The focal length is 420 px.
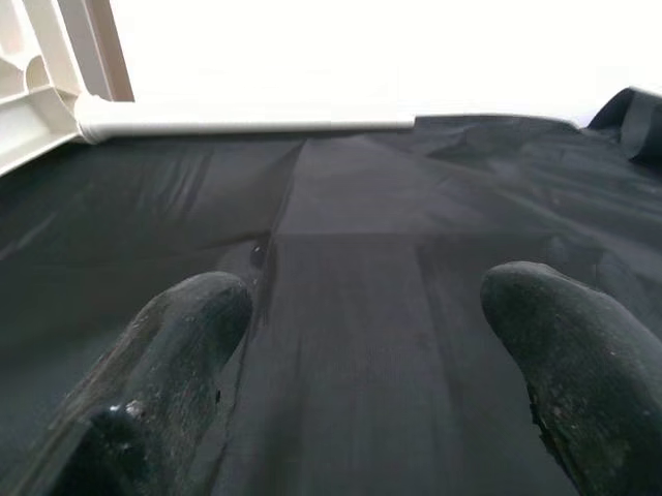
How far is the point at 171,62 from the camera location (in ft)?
1.691

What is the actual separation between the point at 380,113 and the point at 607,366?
490 mm

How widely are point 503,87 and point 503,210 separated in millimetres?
227

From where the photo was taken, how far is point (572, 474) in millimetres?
70

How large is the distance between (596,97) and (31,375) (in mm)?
594

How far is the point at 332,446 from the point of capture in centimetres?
15.2

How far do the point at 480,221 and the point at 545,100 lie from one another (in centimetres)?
27.3

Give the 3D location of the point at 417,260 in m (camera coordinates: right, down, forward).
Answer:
(0.056, 0.011, 0.275)

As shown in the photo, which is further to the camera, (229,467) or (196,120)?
(196,120)

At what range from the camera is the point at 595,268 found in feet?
0.903

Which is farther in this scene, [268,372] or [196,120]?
[196,120]

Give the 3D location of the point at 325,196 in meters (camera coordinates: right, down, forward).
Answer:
(-0.006, -0.041, 0.368)

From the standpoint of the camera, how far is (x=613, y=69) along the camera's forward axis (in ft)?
1.587

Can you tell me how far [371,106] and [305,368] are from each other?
0.403 m

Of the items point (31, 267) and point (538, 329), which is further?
point (31, 267)

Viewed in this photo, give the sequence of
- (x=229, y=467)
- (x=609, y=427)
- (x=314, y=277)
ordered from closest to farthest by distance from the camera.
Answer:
(x=609, y=427)
(x=229, y=467)
(x=314, y=277)

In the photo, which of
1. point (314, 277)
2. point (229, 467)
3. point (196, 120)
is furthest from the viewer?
point (196, 120)

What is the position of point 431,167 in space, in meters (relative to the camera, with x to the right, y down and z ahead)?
(0.103, -0.078, 0.435)

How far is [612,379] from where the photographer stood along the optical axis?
0.202ft

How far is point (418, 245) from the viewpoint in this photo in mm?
295

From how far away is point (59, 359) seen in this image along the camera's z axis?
0.188m

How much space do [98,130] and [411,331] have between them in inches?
15.90

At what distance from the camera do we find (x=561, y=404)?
0.072m
